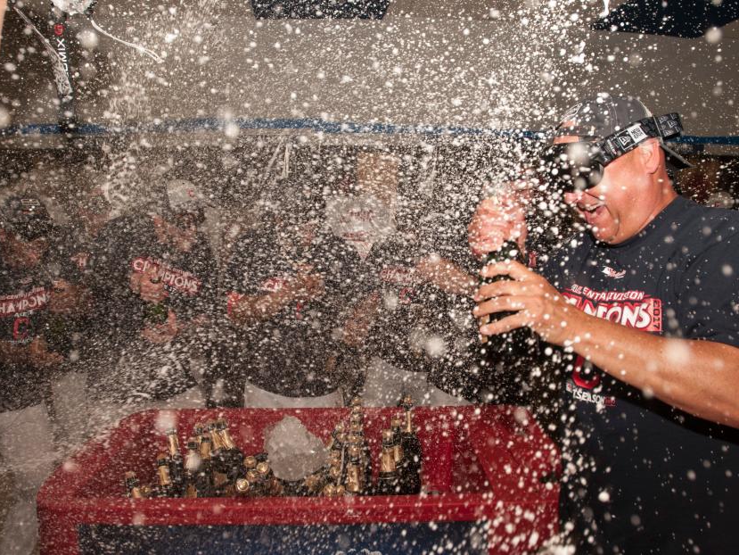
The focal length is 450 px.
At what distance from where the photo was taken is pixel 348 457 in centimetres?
219

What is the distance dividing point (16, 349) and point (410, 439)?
3.28m

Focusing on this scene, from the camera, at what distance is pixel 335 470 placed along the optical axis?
7.11 ft

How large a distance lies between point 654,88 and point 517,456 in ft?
16.8

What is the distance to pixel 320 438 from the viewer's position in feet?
7.61

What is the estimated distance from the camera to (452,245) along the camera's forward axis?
5.51 m

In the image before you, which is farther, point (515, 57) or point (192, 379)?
point (515, 57)

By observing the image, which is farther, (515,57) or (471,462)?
(515,57)

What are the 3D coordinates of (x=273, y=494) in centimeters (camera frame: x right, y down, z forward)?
(-47, 105, 216)

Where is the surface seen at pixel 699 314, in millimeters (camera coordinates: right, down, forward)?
(1013, 114, 1381)

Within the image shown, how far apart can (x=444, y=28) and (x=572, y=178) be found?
426cm

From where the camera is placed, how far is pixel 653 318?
60.9 inches

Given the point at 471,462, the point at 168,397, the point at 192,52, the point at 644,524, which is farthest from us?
the point at 192,52

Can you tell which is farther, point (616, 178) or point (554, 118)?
point (554, 118)

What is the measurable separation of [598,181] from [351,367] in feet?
7.79

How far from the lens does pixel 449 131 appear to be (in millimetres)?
5082

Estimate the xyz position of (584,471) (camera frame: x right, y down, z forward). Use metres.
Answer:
(0.84, 0.76, 1.75)

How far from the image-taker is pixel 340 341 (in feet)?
12.9

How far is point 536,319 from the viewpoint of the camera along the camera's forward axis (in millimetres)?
1344

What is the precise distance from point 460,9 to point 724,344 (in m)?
4.83

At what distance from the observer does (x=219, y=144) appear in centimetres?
517

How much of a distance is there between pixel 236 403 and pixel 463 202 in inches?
154

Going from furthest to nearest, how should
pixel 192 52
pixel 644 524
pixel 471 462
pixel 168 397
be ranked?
pixel 192 52 → pixel 168 397 → pixel 471 462 → pixel 644 524
